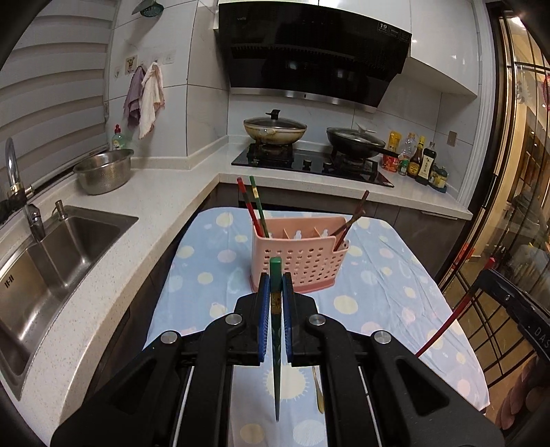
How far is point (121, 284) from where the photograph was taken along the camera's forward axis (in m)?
0.299

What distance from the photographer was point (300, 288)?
1.373 ft

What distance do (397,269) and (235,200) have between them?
668 mm

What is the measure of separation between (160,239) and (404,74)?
1586 mm

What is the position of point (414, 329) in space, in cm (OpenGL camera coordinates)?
(30.0, -22.9, -34.1)

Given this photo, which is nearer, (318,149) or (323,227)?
(323,227)

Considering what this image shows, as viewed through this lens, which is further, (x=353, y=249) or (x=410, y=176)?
(x=410, y=176)

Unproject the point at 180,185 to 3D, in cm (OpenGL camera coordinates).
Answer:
(-33.2, 13.2, -67.6)

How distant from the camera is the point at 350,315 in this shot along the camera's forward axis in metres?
0.378

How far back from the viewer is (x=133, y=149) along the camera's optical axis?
771mm

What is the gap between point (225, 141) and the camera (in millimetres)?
1223

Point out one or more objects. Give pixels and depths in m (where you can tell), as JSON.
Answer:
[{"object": "green chopstick", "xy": [275, 272]}, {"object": "pink caddy", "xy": [303, 261], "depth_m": 0.372}, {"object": "table", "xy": [395, 296], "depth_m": 0.424}]

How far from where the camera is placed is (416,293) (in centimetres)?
43.1

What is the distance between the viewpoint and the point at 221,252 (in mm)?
498

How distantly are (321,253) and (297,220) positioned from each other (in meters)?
0.079

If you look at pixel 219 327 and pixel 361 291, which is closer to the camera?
pixel 219 327

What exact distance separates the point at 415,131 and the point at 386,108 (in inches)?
10.94

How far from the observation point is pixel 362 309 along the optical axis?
1.287ft
